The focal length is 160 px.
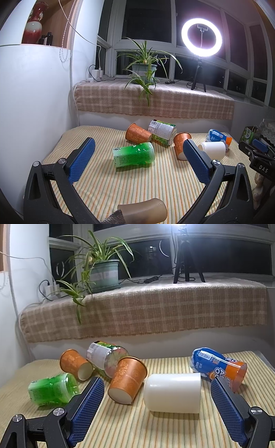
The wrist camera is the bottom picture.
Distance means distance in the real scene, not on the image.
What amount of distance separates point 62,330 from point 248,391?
1.918ft

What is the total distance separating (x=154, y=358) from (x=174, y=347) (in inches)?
3.01

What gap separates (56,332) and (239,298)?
24.70 inches

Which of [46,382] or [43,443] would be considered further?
[46,382]

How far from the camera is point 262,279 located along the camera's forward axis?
971 mm

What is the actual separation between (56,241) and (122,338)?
2.593 ft

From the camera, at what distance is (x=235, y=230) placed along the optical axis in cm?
87.9

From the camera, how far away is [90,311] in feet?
1.611

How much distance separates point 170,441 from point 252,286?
1.515ft

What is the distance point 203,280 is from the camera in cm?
48.4

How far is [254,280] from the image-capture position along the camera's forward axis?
991mm

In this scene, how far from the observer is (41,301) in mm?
688

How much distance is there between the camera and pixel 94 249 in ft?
1.817

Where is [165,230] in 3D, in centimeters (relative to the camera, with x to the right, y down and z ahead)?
(17.9, -76.3, 97.7)

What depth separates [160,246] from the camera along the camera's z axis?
106.0 cm

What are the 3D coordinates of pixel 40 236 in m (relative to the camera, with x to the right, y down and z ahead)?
(-0.546, -0.525, 0.631)

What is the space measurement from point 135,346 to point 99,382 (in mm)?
399

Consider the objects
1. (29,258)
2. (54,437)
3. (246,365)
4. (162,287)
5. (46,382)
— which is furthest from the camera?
(29,258)

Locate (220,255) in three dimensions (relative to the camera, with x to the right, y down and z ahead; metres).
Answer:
(0.622, -0.629, 1.011)

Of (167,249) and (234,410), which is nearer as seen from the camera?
(234,410)

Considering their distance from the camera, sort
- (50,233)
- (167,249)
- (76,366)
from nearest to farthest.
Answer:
(76,366), (50,233), (167,249)

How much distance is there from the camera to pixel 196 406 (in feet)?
0.740
